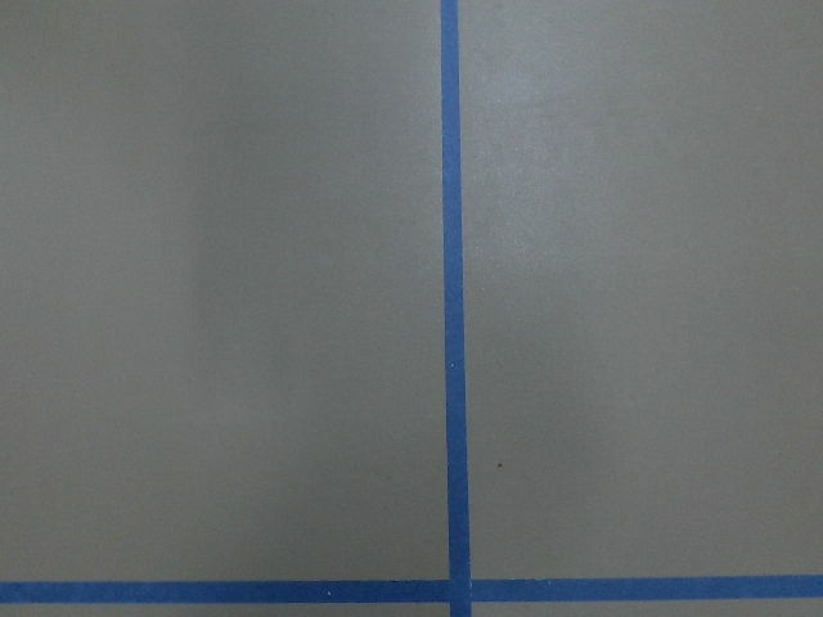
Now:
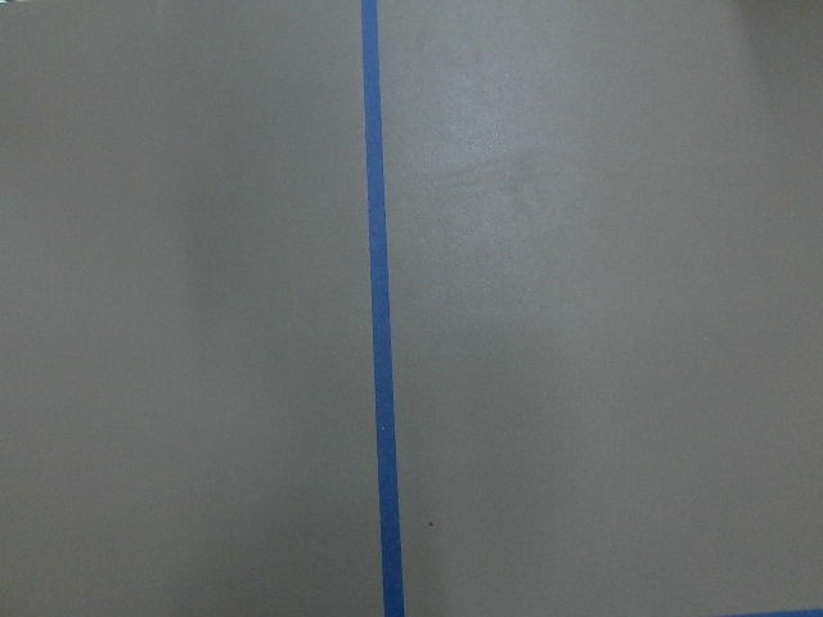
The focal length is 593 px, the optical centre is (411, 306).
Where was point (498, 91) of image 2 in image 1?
[582, 21]
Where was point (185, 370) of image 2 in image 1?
[246, 296]
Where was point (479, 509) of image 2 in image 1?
[550, 452]
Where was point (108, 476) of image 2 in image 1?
[164, 400]
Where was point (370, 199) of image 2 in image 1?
[444, 128]
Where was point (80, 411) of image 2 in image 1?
[135, 333]
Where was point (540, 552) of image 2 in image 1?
[614, 498]
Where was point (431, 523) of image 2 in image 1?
[500, 464]
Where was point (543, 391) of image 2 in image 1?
[621, 334]
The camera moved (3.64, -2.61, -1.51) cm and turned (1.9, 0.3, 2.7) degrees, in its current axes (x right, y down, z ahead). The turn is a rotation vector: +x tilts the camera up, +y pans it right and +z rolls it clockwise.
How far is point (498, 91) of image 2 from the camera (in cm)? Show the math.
In image 1: (582, 21)
Lens distortion: small
Corrected for the turn = (582, 21) rotated by (-1.9, -0.3, -2.7) degrees = (563, 38)
Disparity in x = 563 - 498 = 65 px
Pixels from centre = 563 - 411 = 152 px
Depth = (focal length * move right - pixels from centre * move ahead) / disparity = (593 * 3.64 - 152 * (-1.51)) / 65 = (2158.52 - (-229.52)) / 65 = 2388.04 / 65 = 36.7 cm
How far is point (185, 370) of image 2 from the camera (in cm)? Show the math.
In image 1: (246, 296)
Lens distortion: small
Corrected for the turn = (246, 296) rotated by (-1.9, -0.3, -2.7) degrees = (243, 324)
Disparity in x = 243 - 185 = 58 px
Pixels from centre = 243 - 411 = -168 px
Depth = (focal length * move right - pixels from centre * move ahead) / disparity = (593 * 3.64 - (-168) * (-1.51)) / 58 = (2158.52 - 253.68) / 58 = 1904.84 / 58 = 32.8 cm
